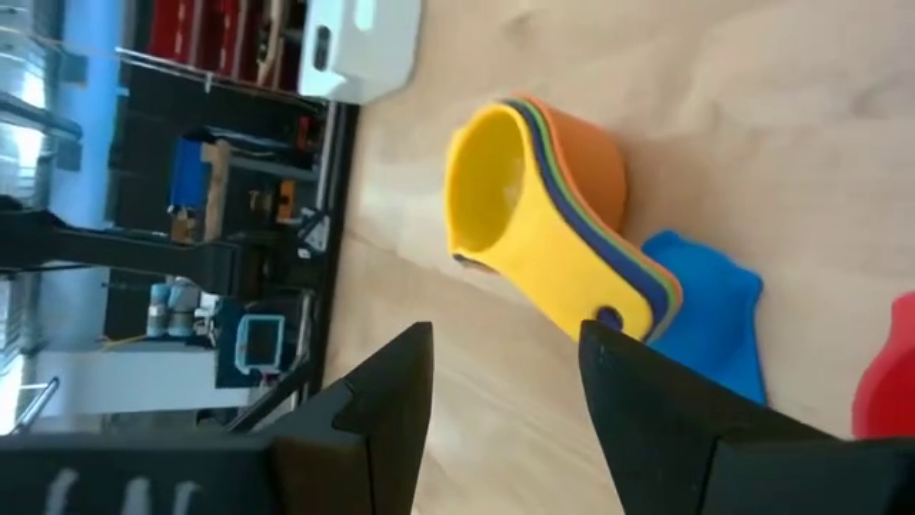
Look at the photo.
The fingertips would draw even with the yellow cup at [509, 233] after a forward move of 8.5 centimeters.
